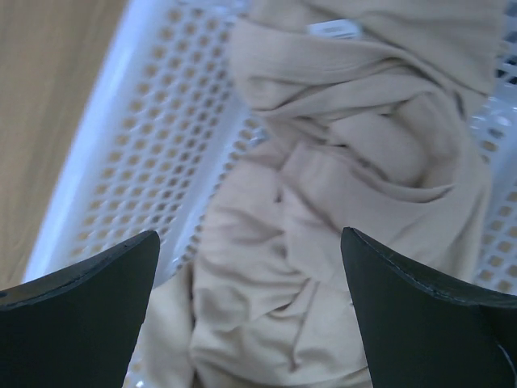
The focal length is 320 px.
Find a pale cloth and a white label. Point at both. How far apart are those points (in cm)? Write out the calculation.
Pale cloth: at (370, 151), depth ≈ 19.9 cm
White label: at (343, 28), depth ≈ 17.8 cm
Gap across the image ≈ 7.0 cm
Depth gap = 19.9 − 17.8 = 2.1 cm
Distance = √(gap across the image² + depth gap²) = √(7.0² + 2.1²) = 7.3 cm
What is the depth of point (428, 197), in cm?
19.2
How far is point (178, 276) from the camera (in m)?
0.252
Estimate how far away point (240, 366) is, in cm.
24.8
